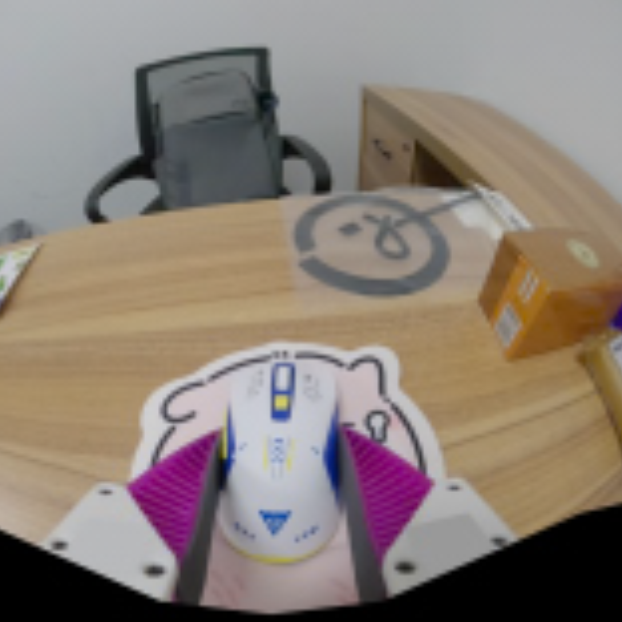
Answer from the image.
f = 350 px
Question: Can you see the chair? Reply YES or NO.
Answer: YES.

Question: Which has more distance from the camera: the surface at x=364, y=97 or the surface at x=392, y=281?
Answer: The surface at x=364, y=97.

Question: what depth is the mouse seen at x=281, y=424 at
(in cm)
Answer: Around 16.1cm.

